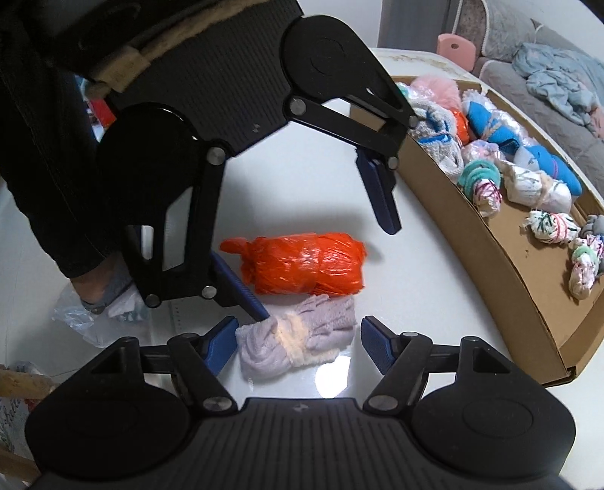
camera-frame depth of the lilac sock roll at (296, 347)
13.8 cm
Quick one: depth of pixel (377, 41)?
112.8 cm
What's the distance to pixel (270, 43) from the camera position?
8.1 cm
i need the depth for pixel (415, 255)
19.0 cm
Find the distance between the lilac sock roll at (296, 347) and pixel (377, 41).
161.3 cm
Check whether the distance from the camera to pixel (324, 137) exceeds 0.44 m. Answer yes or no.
no
